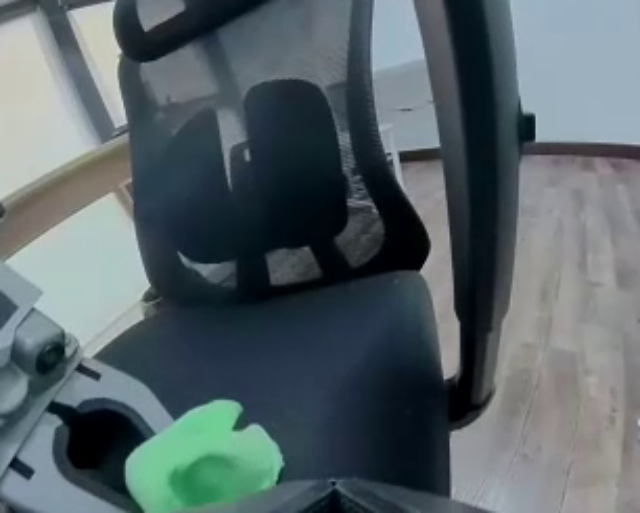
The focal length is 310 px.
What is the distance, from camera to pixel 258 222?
18.22 inches

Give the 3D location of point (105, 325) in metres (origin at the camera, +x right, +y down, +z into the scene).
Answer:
(-1.131, 0.317, 1.463)

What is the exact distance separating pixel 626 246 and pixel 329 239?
125.7 cm

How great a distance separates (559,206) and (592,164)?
0.816 metres

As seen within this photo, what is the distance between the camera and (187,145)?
474 mm

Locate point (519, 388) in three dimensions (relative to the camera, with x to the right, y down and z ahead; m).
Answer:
(0.468, 0.290, 0.606)

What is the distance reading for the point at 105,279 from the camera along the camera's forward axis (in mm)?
1481

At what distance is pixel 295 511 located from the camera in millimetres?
71

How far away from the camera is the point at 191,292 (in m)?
0.514

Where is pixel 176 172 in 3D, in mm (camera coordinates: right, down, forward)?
(-223, -136, 483)

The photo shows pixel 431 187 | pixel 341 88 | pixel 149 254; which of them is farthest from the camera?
pixel 431 187

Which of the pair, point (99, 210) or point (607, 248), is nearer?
point (607, 248)

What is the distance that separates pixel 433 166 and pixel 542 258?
1.416 m

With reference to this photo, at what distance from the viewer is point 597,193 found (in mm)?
1326

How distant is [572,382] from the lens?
56.8cm

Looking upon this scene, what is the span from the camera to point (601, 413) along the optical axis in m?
0.474

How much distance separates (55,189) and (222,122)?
14.42 inches

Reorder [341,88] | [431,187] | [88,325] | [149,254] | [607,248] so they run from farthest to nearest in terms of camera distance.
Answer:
[431,187], [88,325], [607,248], [149,254], [341,88]

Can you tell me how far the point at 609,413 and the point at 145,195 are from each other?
1007 millimetres

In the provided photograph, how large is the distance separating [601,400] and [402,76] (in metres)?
2.099

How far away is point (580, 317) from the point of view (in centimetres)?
72.6

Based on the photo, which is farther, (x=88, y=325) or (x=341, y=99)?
(x=88, y=325)
